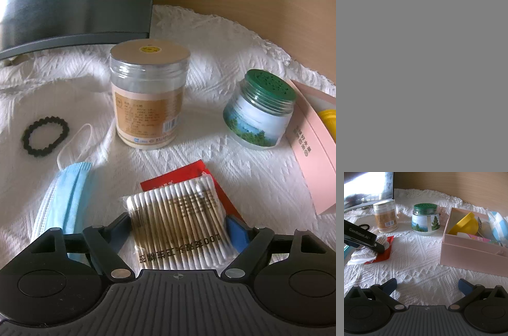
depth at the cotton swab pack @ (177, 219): 4.8 inches
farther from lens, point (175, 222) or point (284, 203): point (284, 203)
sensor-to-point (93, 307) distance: 1.7 inches
